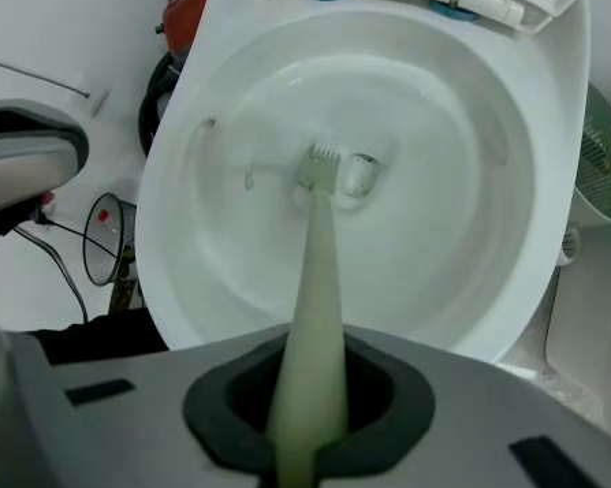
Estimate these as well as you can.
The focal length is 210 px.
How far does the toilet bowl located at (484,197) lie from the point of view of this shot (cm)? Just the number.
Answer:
15.5
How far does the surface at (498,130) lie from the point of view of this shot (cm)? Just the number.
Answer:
13.0
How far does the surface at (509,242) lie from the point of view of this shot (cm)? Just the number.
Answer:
10.9
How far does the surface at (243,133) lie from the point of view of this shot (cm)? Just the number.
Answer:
24.2
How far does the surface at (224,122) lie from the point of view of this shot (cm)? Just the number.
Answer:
22.5
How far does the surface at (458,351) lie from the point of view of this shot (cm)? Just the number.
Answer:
10.2
